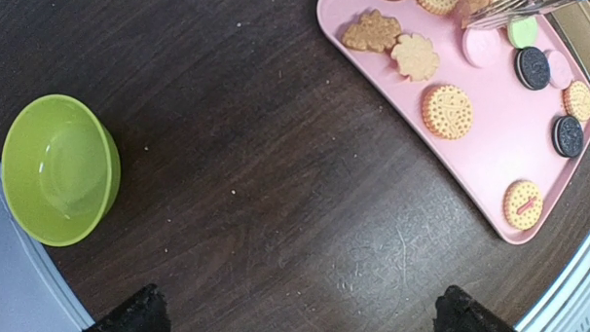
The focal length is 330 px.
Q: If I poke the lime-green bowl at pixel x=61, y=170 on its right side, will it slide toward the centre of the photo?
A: no
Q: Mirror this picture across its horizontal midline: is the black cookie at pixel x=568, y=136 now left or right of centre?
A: right
